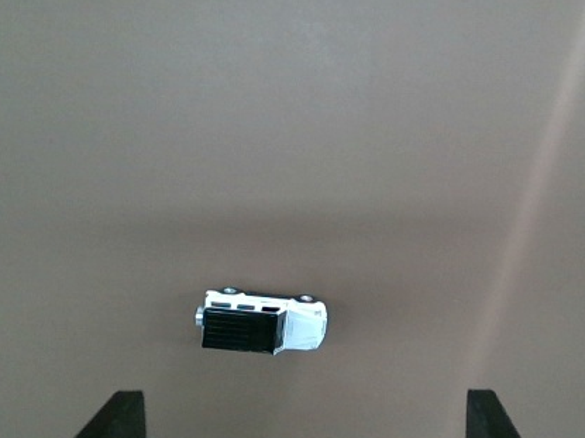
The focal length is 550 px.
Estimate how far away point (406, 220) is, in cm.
58.2
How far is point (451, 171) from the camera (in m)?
0.578
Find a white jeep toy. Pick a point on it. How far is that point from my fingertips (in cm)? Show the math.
Where the fingertips would meet: at (306, 401), depth ~ 16.4 cm
White jeep toy: at (238, 321), depth ~ 53.9 cm
Forward = object depth - fingertip depth = 53.9 - 16.4 = 37.5 cm
Right of the fingertips ~ -9.1 cm
Down from the fingertips ~ 6.3 cm
Distance = sqrt(forward**2 + right**2 + down**2) = sqrt(37.5**2 + (-9.1)**2 + 6.3**2) = 39.1 cm
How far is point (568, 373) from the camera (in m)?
0.623
